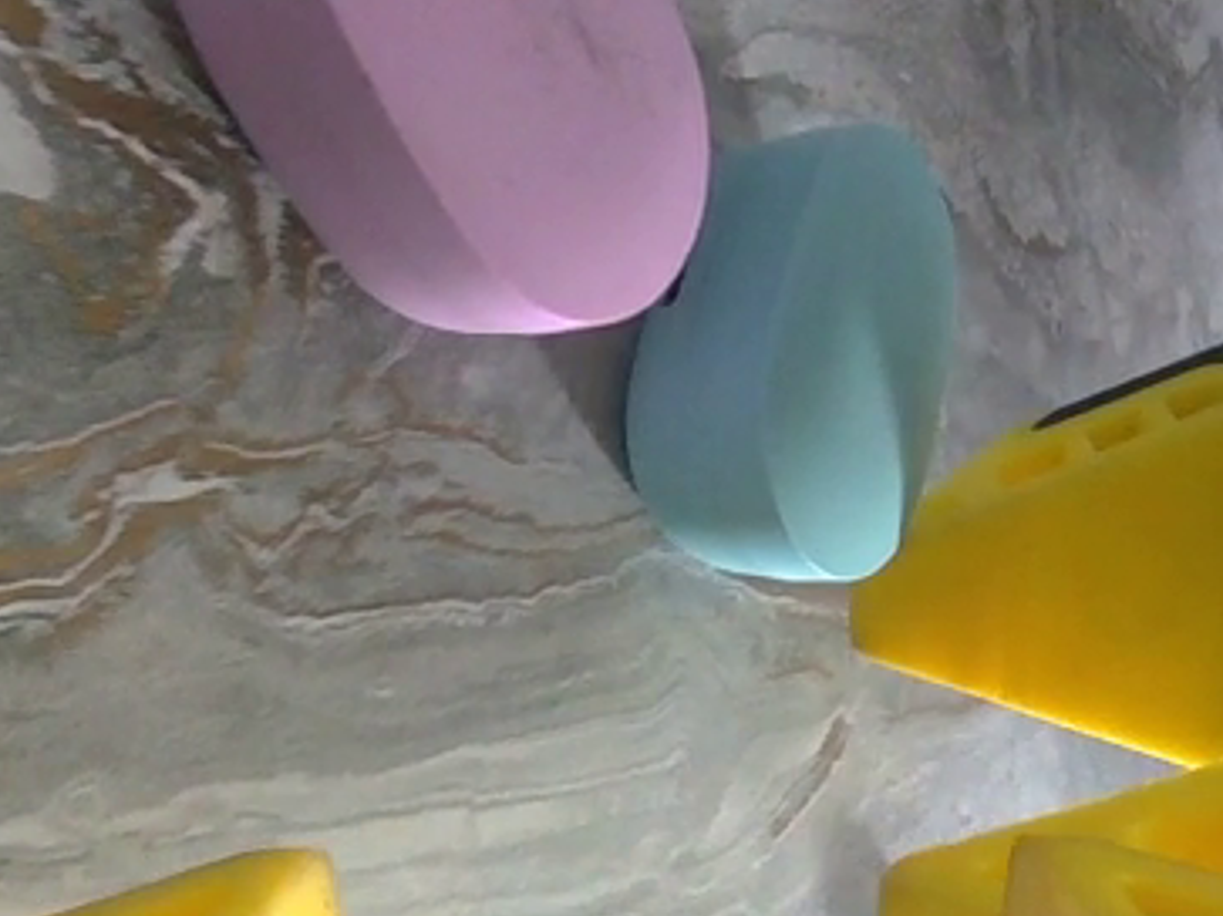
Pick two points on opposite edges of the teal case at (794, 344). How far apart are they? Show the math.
True size ≈ 5.6 cm
Endpoints: (747, 573), (840, 124)
Apparent size = √((840 - 747)² + (573 - 124)²) = 459 px
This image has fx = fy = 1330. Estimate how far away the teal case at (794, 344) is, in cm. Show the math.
Distance = focal length × true size / apparent size = 1330 × 5.6 / 459 = 16.2 cm
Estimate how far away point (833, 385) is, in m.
0.156
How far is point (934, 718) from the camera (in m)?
0.227
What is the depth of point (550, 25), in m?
0.116
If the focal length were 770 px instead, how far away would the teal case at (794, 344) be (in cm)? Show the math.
Distance = focal length × true size / apparent size = 770 × 5.6 / 459 = 9.4 cm
